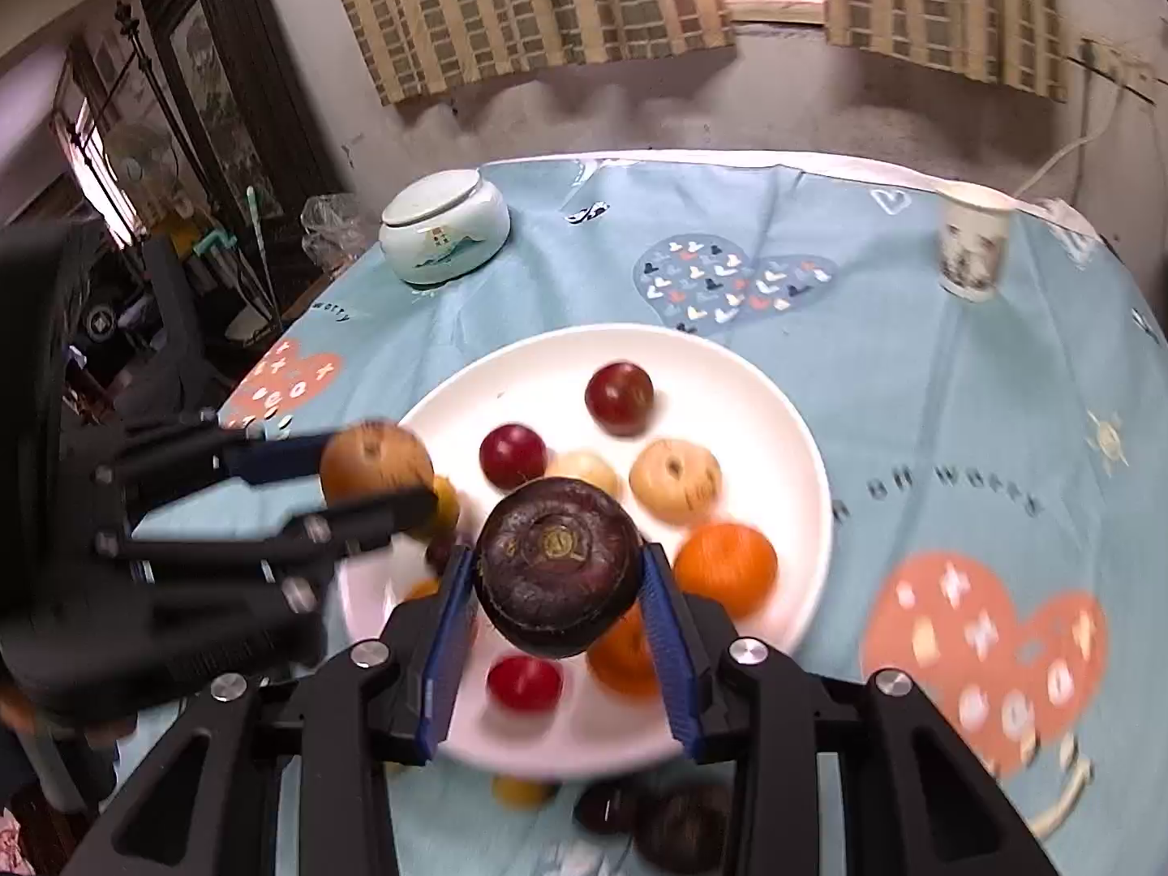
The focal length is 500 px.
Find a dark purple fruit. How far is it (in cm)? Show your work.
Position in the image: (558, 564)
Edges: (493, 624), (618, 504)
Apparent size = √((618 - 493)² + (624 - 504)²) = 173 px
Real size ≈ 4.0 cm
Depth = focal length · real size / apparent size = 500 · 4.0 / 173 = 11.6 cm
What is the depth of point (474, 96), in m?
1.03
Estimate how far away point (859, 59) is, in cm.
60.6
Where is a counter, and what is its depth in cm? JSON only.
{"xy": [933, 390], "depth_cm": 24.9}
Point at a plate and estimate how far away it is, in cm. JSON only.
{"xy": [796, 455], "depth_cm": 22.3}
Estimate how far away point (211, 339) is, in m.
2.02
